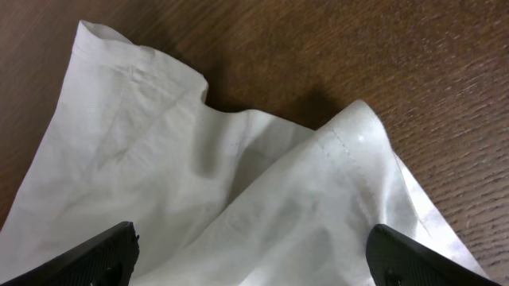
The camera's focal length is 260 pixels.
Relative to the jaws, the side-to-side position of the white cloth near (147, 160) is 0.063 meters left.
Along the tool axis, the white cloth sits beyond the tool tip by 0.064 meters.
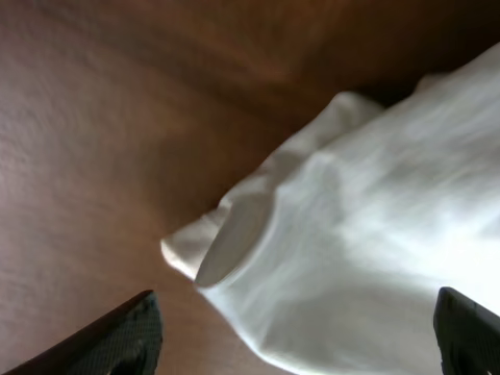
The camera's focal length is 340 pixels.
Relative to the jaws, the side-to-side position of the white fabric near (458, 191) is 0.064 meters right.
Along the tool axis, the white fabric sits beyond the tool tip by 0.051 meters.
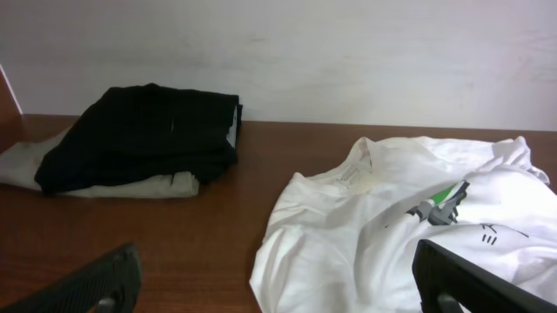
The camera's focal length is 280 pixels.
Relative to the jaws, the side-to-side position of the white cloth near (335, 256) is 0.060 meters right.
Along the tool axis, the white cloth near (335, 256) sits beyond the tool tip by 0.153 meters.
